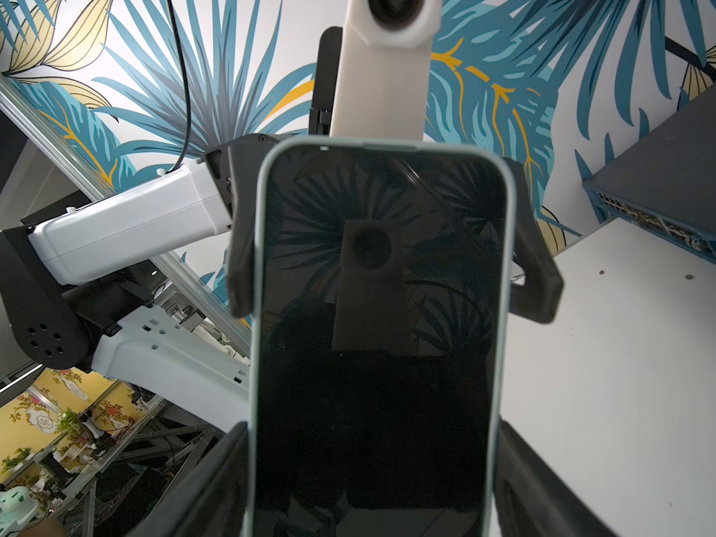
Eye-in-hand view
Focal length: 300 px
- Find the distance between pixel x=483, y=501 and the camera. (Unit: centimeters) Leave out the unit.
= 8.9
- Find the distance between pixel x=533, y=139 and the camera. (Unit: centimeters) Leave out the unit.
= 47.5
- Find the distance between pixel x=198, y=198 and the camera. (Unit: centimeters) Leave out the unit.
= 22.4
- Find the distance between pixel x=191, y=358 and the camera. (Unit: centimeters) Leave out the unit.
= 29.7
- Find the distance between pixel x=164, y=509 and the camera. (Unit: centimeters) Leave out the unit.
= 6.4
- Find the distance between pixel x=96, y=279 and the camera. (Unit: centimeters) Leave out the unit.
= 26.3
